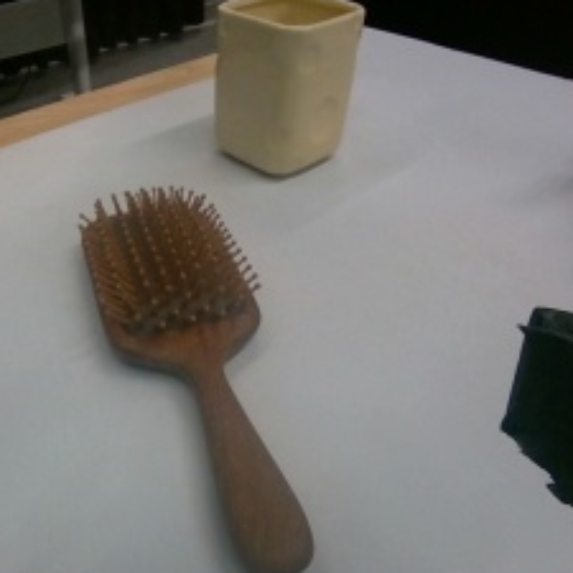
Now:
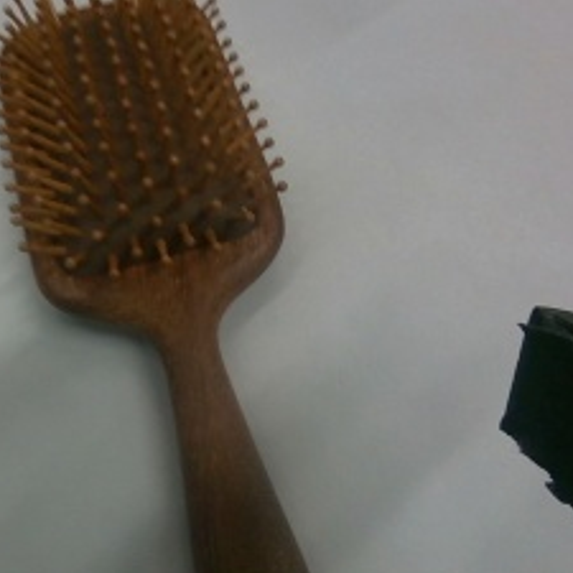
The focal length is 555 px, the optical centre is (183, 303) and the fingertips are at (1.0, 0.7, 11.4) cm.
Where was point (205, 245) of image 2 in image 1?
[214, 318]
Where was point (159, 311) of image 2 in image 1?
[187, 353]
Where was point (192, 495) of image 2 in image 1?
[216, 477]
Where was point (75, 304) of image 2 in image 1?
[132, 351]
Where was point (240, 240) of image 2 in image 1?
[235, 319]
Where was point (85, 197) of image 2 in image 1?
[139, 291]
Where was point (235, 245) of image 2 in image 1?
[232, 321]
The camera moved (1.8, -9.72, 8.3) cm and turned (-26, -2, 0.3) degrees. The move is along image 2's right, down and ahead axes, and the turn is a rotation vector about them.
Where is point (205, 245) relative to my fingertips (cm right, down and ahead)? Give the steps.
Match in image 1: (214, 318)
Lens distortion: small
With the camera's turn undone = (214, 318) rotated by (26, 2, -0.3) degrees = (237, 50)
Disparity in y = 50 − 245 = -195 px
Pixels from centre = 50 − 303 = -253 px
Depth = (focal length × move down − pixels from centre × move ahead) ÷ disparity = (555 × (-9.72) − (-253) × 8.3) ÷ (-195) = (-5394.6 − (-2099.9)) ÷ (-195) = -3294.7 ÷ (-195) = 16.9 cm
Right of the camera = (x − centre x) × depth ÷ focal length = (205 − 183) × 16.9 ÷ 555 = 0.7 cm
Down from the camera = (y − centre y) × depth ÷ focal length = (245 − 303) × 16.9 ÷ 555 = -1.8 cm
Offset = (right, down, depth) − fingertips = (0.7, -1.8, 16.9) − (1.0, 0.7, 11.4) = (-0.3, -2.5, 5.5) cm
Would the fingertips close on that exact spot? no
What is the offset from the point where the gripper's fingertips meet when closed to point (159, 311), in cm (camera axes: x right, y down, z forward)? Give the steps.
Match in image 1: (187, 353)
Lens distortion: small
With the camera's turn undone = (187, 353) rotated by (26, 2, -0.3) degrees = (207, 91)
Disparity in y = 91 − 311 = -220 px
Pixels from centre = 91 − 303 = -212 px
Depth = (focal length × move down − pixels from centre × move ahead) ÷ disparity = (555 × (-9.72) − (-212) × 8.3) ÷ (-220) = (-5394.6 − (-1759.6)) ÷ (-220) = -3635 ÷ (-220) = 16.5 cm
Right of the camera = (x − centre x) × depth ÷ focal length = (159 − 183) × 16.5 ÷ 555 = -0.7 cm
Down from the camera = (y − centre y) × depth ÷ focal length = (311 − 303) × 16.5 ÷ 555 = 0.2 cm
Offset = (right, down, depth) − fingertips = (-0.7, 0.2, 16.5) − (1.0, 0.7, 11.4) = (-1.7, -0.5, 5.1) cm
Would the fingertips close on that exact spot? no
